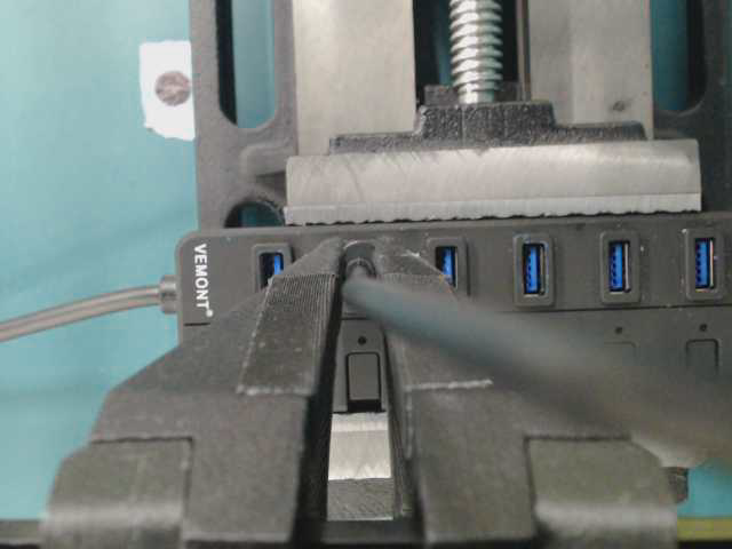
how far is the point at x=689, y=106 from the point at x=121, y=199 in real life
177 millimeters.

What's the as-the-crow-flies distance from the point at x=461, y=276 to the point at x=104, y=78?
132 millimeters.

Find the vise screw and give the pixel.
x=477, y=46

Find a hub and give the pixel.
x=572, y=332

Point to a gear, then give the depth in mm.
I don't see the gear anywhere in the frame.

